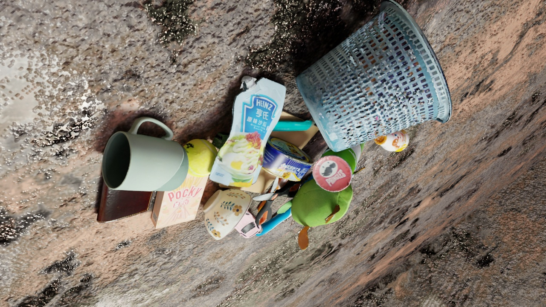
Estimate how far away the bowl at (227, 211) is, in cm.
80.4
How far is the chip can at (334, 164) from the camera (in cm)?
79.7
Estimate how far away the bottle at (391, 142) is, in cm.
101.5
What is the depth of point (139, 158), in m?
0.555
